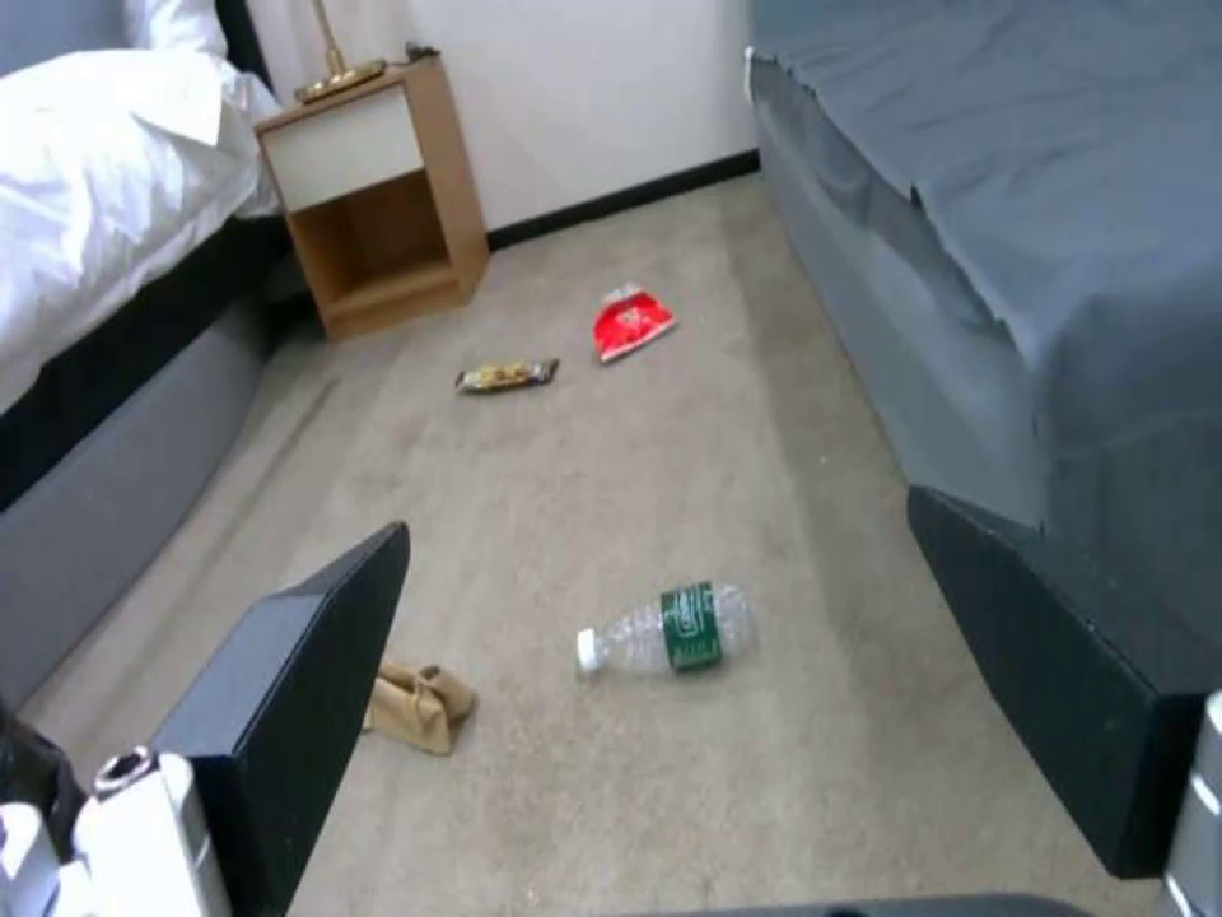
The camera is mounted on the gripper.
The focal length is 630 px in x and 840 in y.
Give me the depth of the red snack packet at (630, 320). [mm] 1204 mm
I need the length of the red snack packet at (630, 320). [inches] 5.7 in
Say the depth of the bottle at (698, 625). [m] 0.615 m
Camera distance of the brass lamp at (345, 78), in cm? 146.9 cm
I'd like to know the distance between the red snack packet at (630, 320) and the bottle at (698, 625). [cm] 67.1 cm
